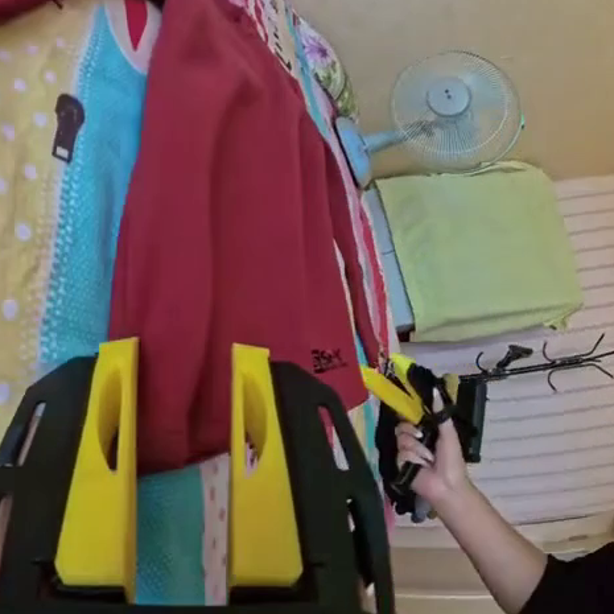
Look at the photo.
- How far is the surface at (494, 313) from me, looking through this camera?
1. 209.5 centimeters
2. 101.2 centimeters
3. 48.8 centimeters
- 1.
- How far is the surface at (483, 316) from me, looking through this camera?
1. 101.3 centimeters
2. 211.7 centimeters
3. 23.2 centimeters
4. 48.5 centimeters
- 2.
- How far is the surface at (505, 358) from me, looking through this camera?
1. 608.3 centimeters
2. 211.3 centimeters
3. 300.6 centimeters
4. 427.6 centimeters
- 2.
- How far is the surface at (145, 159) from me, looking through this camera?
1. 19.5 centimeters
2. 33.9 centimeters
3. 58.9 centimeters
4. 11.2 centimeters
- 1.
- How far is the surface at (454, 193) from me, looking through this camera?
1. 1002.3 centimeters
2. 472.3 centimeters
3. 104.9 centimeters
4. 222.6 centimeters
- 4.
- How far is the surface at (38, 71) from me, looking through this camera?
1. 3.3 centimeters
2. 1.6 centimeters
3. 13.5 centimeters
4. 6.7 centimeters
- 3.
